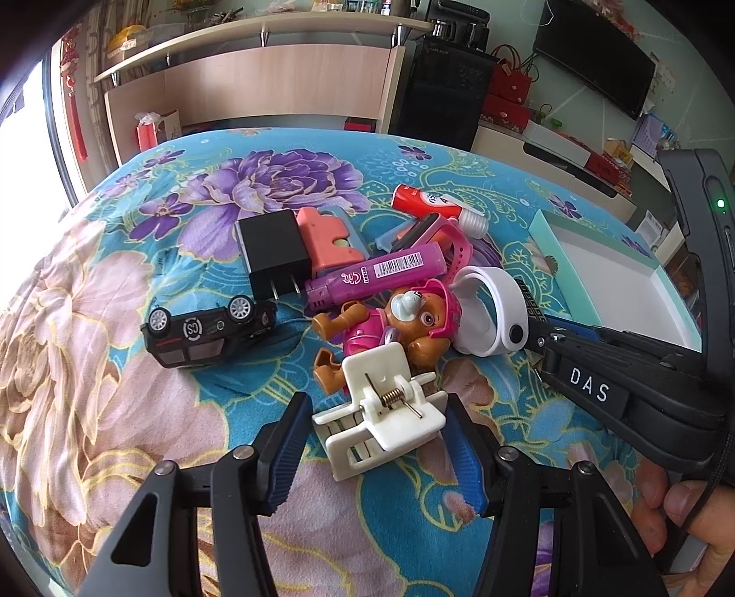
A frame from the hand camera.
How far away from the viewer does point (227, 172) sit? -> Roughly 25 cm.
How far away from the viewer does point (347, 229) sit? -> Roughly 18 cm.
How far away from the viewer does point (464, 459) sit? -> Roughly 8 cm.
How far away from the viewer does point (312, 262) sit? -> Roughly 16 cm.
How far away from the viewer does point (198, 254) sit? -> Roughly 17 cm.
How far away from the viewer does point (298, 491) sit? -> Roughly 10 cm.
